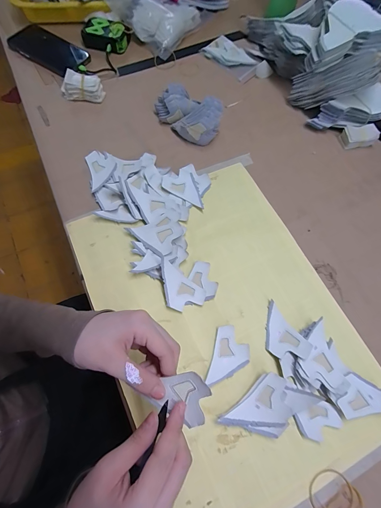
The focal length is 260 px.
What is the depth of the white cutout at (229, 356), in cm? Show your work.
Opposite edges: (225, 325), (211, 386)
Actual size ≈ 8.2 cm
Size in pixels = sqrt((225 - 211)^2 + (386 - 325)^2) = 63 px
Distance from the camera = focal length * actual size / size in pixels = 260 * 8.2 / 63 = 33.8 cm
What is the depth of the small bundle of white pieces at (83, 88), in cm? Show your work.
Opposite edges: (62, 84), (105, 94)
Actual size ≈ 8.5 cm
Size in pixels = sqrt((105 - 62)^2 + (94 - 84)^2) = 44 px
Distance from the camera = focal length * actual size / size in pixels = 260 * 8.5 / 44 = 50.2 cm
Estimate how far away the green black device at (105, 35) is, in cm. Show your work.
Opposite edges: (81, 30), (130, 40)
Actual size ≈ 10.7 cm
Size in pixels = sqrt((130 - 81)^2 + (40 - 30)^2) = 50 px
Distance from the camera = focal length * actual size / size in pixels = 260 * 10.7 / 50 = 55.6 cm
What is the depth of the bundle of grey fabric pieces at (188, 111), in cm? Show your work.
Opposite edges: (155, 103), (219, 126)
Actual size ≈ 12.2 cm
Size in pixels = sqrt((219 - 155)^2 + (126 - 103)^2) = 68 px
Distance from the camera = focal length * actual size / size in pixels = 260 * 12.2 / 68 = 46.6 cm
